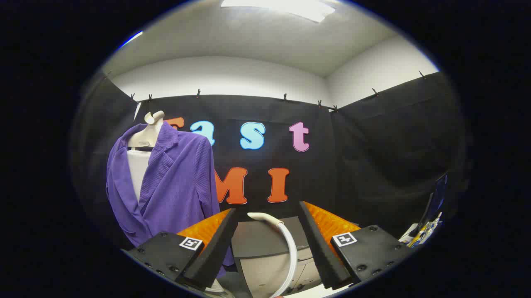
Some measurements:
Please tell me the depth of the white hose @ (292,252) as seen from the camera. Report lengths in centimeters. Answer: 32.4 cm or so.
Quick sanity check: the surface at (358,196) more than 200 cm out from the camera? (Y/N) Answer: N
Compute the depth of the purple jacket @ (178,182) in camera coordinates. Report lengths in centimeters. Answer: Somewhere near 29.0 cm.
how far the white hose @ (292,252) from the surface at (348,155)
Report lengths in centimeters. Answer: 109.9 cm or so.
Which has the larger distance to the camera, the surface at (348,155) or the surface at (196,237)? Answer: That's the surface at (348,155).
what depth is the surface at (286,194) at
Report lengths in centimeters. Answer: The camera is 101.3 cm from the surface at (286,194).
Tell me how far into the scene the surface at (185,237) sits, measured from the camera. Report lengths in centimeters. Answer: The camera is 6.7 cm from the surface at (185,237).
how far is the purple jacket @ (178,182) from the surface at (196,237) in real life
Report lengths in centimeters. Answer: That's roughly 27.6 cm.
